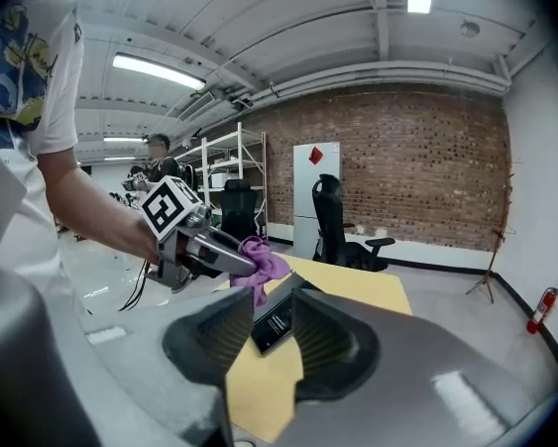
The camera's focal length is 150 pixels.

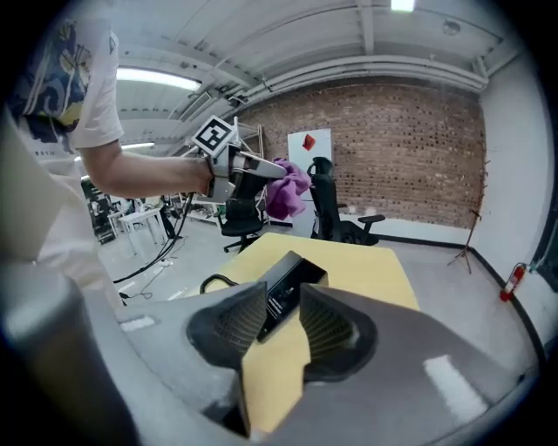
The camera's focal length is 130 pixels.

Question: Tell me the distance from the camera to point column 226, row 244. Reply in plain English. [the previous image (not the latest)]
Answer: The depth at point column 226, row 244 is 258 millimeters.

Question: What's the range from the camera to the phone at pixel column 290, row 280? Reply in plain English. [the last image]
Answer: The depth of the phone at pixel column 290, row 280 is 267 millimeters.

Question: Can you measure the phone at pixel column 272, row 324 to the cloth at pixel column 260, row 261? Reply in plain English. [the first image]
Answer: The direct distance between the phone at pixel column 272, row 324 and the cloth at pixel column 260, row 261 works out to 172 millimeters.

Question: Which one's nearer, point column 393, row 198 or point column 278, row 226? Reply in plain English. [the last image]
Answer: Point column 393, row 198 and point column 278, row 226 differ in depth, and the closer of them is point column 393, row 198.

